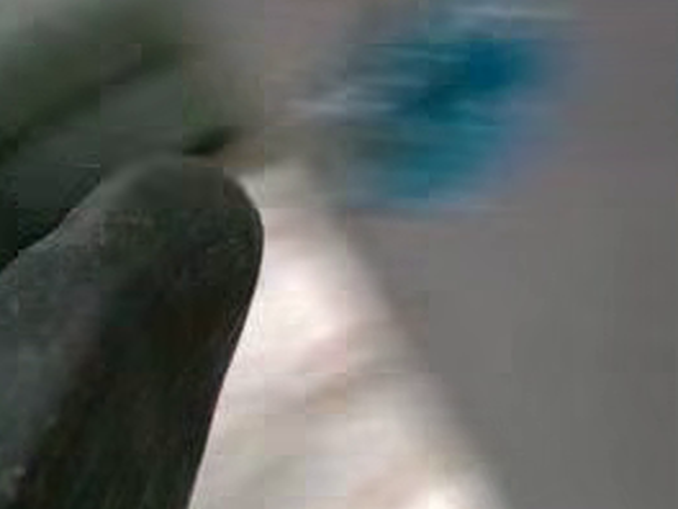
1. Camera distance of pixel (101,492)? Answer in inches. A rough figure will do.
Approximately 3 inches.
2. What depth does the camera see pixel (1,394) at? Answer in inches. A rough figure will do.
Approximately 3 inches.
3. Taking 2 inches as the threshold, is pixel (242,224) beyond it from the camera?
Yes.
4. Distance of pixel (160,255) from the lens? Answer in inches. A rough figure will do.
Approximately 3 inches.
